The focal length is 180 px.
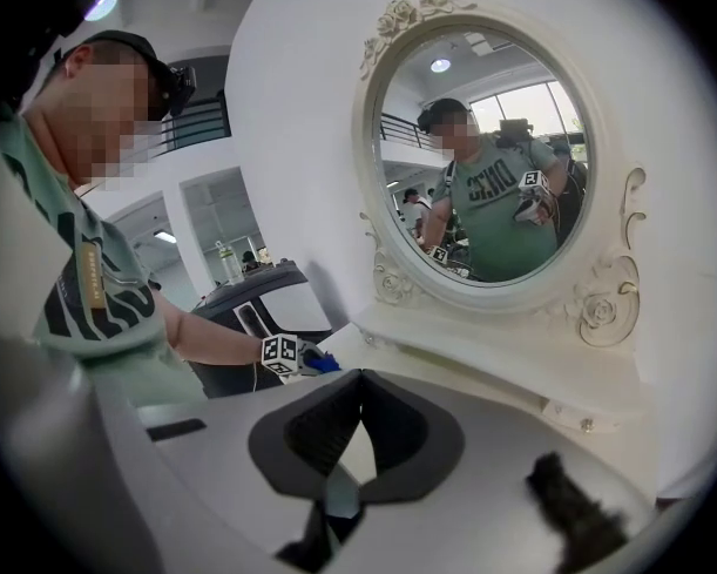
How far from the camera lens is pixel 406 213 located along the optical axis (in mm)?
456

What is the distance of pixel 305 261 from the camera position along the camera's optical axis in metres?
1.110

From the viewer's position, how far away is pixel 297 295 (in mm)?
803

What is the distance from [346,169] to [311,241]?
484mm

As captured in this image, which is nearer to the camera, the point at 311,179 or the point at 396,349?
the point at 396,349

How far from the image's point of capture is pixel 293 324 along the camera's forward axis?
30.13 inches

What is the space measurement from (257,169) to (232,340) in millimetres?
1489

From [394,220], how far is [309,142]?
0.528 meters

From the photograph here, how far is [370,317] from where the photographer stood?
582 millimetres

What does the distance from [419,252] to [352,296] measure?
428 mm

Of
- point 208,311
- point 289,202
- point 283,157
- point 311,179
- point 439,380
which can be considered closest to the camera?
point 439,380

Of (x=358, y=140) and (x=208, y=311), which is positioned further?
(x=208, y=311)

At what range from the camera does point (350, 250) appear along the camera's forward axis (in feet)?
2.255

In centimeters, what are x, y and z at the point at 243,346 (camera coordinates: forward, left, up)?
(40.3, 29.8, -15.6)

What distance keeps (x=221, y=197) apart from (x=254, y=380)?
126.56 inches

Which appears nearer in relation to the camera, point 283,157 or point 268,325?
point 268,325

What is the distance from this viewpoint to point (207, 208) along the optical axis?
250.6cm

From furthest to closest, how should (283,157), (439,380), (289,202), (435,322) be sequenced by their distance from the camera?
(289,202) → (283,157) → (435,322) → (439,380)

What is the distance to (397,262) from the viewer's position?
0.494 meters

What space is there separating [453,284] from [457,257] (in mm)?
67

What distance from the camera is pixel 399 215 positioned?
1.558 ft

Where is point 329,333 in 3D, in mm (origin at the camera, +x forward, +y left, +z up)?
(905, 153, -245)

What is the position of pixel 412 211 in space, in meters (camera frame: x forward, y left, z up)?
(0.444, -0.145, 0.202)
